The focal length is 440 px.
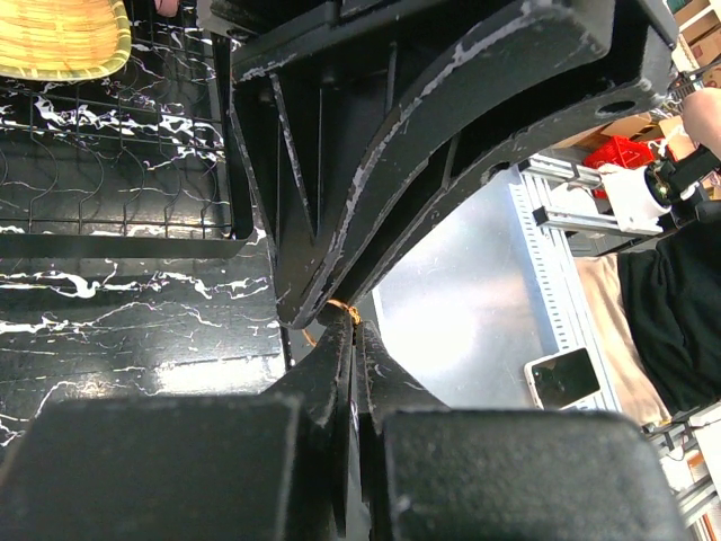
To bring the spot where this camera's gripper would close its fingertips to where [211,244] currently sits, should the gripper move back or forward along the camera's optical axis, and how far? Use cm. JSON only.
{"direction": "forward", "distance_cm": 25.4}

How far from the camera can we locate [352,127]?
114mm

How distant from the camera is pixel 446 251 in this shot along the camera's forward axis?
651mm

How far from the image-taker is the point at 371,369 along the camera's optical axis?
0.10 metres

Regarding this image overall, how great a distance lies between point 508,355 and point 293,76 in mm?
607

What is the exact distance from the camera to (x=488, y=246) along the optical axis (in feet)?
2.32

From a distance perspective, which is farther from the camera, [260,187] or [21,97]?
[21,97]

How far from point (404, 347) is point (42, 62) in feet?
1.55

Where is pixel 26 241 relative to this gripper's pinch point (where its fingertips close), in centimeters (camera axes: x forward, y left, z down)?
(17.4, 24.8, -4.4)

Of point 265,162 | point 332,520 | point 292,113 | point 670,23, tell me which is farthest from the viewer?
point 265,162

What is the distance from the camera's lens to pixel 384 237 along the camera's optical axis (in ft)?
0.44

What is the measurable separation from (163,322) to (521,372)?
494mm

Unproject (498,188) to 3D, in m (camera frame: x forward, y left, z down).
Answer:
(0.775, -0.241, -0.152)

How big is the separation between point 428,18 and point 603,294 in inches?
42.47

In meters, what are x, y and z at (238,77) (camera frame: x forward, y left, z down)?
(0.124, 0.035, -0.056)

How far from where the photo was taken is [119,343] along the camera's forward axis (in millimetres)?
390

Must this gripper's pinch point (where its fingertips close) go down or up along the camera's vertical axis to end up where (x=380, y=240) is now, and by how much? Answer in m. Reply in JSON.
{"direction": "up", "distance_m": 0.030}

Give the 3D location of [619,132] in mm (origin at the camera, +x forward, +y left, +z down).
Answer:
(2784, -1644, -910)

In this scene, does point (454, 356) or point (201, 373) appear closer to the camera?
point (201, 373)

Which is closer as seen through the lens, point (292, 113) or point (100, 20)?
point (292, 113)

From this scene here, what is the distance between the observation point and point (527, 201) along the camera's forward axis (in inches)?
31.89

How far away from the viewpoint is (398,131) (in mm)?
91

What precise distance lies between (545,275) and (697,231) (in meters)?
0.46

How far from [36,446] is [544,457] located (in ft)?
0.12

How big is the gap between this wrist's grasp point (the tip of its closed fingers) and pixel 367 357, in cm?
4.4

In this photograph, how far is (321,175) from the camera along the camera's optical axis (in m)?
0.12

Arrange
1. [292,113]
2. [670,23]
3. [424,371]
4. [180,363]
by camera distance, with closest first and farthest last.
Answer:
[670,23] → [292,113] → [180,363] → [424,371]
